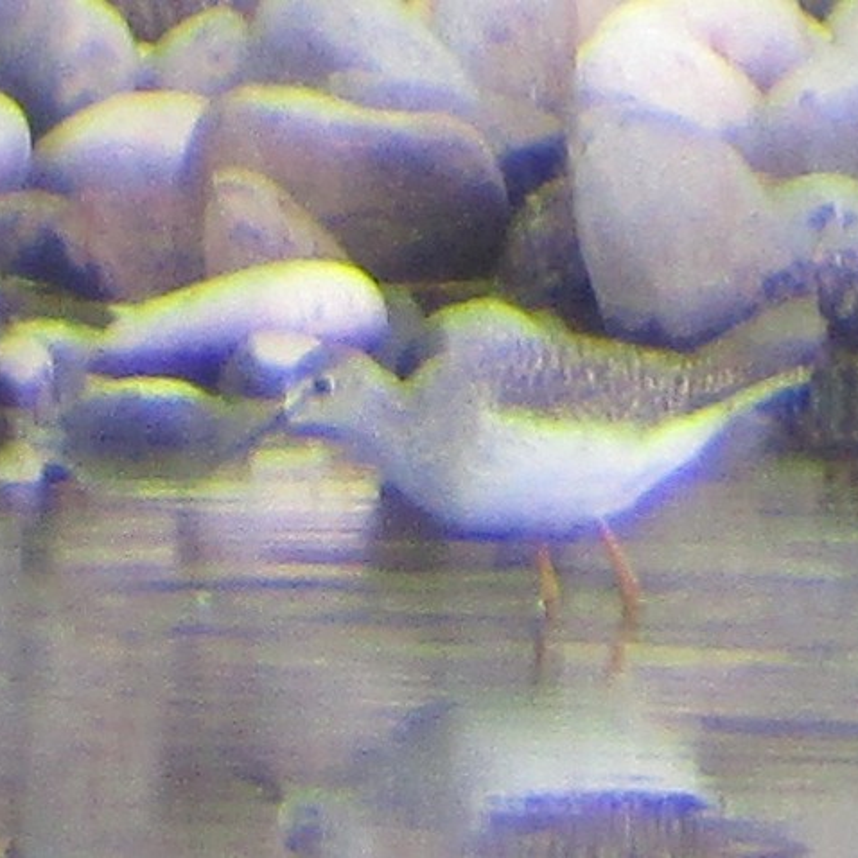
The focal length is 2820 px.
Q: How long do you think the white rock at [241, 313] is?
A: 0.13 m
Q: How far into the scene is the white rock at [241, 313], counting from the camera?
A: 1.24 m
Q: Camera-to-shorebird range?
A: 1.18 m
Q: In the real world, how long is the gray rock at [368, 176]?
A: 0.14 m
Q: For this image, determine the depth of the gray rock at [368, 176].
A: 1.25 m
